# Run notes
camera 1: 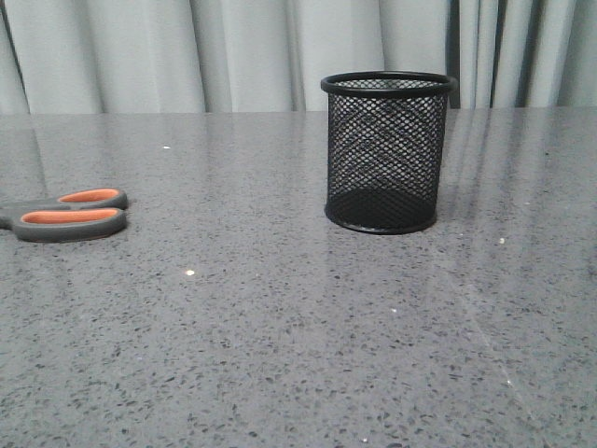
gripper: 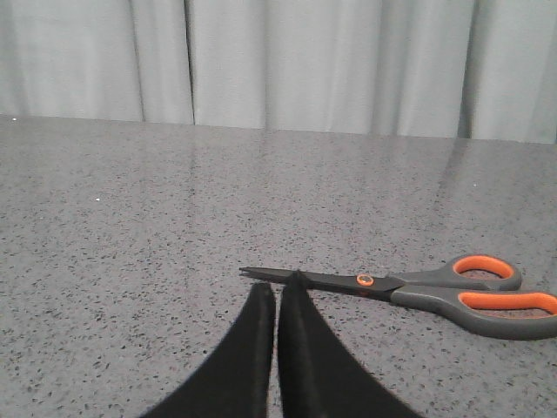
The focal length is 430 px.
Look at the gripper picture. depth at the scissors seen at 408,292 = 26.7 cm
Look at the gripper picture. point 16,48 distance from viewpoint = 58.9 cm
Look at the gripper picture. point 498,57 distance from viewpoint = 61.9 cm
